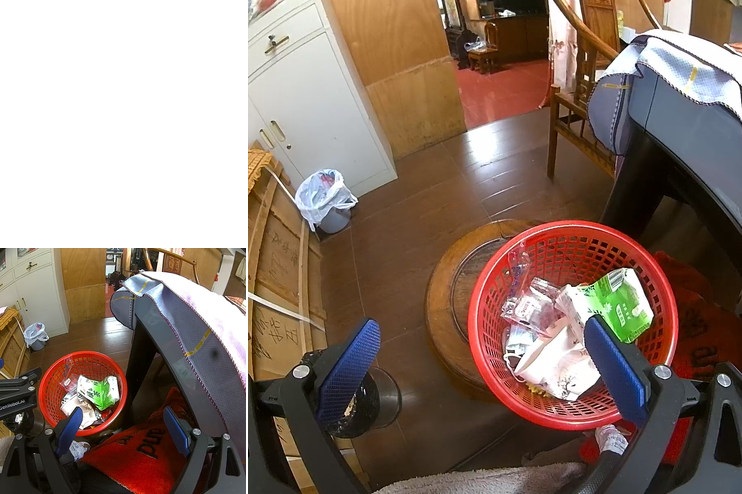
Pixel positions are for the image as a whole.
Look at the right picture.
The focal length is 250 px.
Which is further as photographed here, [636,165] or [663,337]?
[636,165]

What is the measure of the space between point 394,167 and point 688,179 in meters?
1.335

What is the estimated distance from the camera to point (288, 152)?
2.505 ft

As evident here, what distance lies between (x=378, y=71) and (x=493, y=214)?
100.9 centimetres

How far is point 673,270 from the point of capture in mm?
685

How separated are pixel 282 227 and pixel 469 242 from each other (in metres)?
0.799

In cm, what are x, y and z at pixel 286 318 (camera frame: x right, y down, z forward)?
(-64.8, 22.5, 56.4)

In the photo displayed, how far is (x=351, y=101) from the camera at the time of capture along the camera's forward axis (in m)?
0.796

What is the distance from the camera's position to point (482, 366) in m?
0.197

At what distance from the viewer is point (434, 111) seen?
1.353m

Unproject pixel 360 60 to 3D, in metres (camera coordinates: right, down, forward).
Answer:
(-0.680, -0.974, 0.896)

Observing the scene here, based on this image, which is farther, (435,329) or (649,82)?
(435,329)

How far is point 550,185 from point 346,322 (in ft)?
3.359

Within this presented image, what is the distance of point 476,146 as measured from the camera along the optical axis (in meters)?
1.312

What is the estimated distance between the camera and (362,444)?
1.867ft

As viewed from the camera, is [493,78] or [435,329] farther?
[493,78]

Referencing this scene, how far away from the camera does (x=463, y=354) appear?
0.376m
